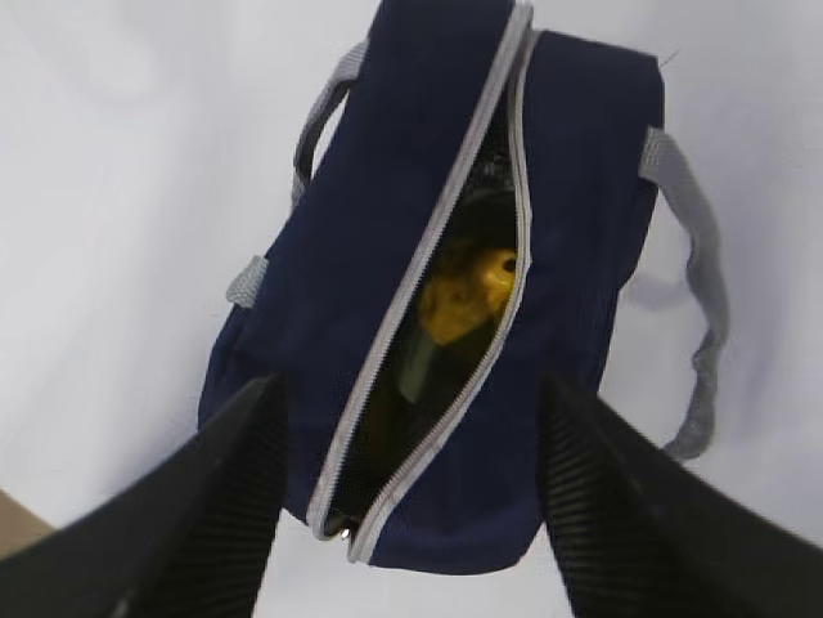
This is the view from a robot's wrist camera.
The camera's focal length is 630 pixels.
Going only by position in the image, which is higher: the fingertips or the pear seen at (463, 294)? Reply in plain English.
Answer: In the image, the pear seen at (463, 294) appears higher than the fingertips.
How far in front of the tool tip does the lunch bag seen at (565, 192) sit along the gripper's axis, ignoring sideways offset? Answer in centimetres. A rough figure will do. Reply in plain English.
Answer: Depth-wise, along the approach, the lunch bag seen at (565, 192) lies in front of the fingers by 13 cm.
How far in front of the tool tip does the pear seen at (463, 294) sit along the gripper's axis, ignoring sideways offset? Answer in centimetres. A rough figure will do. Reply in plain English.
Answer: Depth-wise, along the approach, the pear seen at (463, 294) lies in front of the fingers by 17 cm.
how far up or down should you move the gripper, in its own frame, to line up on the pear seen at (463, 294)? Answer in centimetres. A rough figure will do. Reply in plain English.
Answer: The up/down offset of the pear seen at (463, 294) from the tool axis, in the gripper frame, is 6 cm down.
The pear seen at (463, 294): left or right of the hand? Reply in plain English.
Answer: In the photo, the pear seen at (463, 294) is found to the right of the gripper.
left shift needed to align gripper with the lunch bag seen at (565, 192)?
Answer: no
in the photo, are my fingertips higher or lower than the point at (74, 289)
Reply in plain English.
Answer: The fingertips are lower in the photo.
